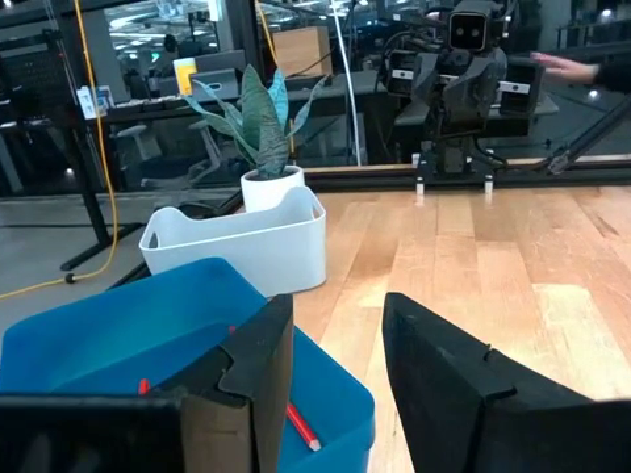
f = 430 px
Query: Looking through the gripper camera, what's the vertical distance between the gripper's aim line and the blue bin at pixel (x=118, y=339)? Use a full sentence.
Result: In the wrist view, the vertical jog that puts the tool tip in line with the blue bin at pixel (x=118, y=339) is 6.4 inches down.
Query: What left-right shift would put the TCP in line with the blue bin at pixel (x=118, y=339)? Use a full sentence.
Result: The left-right offset of the blue bin at pixel (x=118, y=339) with respect to the end effector is 7.0 inches to the left.
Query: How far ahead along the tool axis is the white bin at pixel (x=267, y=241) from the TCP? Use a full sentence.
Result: Depth-wise, along the approach, the white bin at pixel (x=267, y=241) lies in front of the fingers by 12.0 inches.
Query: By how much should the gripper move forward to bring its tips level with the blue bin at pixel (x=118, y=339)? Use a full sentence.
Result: The forward offset of the blue bin at pixel (x=118, y=339) from the gripper's fingertips along the approach axis is 9.3 inches.
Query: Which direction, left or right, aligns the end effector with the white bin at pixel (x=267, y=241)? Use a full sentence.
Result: The white bin at pixel (x=267, y=241) lies to the gripper's left.
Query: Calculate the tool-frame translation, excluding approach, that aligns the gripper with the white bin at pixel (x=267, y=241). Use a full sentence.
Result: Aligning the claw with the white bin at pixel (x=267, y=241) in the tool frame takes 1.8 inches to the left and 3.6 inches down.
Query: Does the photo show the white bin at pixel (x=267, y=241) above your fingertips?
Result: Yes.
